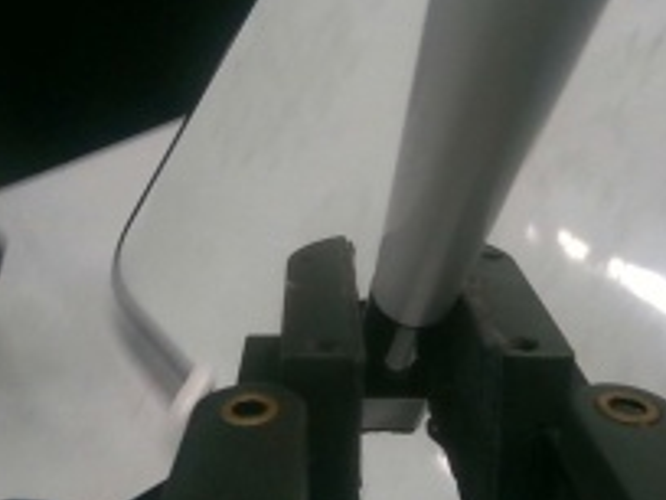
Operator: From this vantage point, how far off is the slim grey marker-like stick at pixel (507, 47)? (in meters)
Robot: It's 0.05 meters away.
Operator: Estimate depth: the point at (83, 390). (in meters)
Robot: Maybe 0.34 meters.
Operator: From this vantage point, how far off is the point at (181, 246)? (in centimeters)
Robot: The camera is 33 centimeters from the point at (181, 246).
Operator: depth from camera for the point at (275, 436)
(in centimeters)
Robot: Looks like 7 centimeters.
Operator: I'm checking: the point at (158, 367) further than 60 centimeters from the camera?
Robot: No.
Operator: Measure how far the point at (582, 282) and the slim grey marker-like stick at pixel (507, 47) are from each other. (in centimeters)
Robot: That's roughly 17 centimeters.
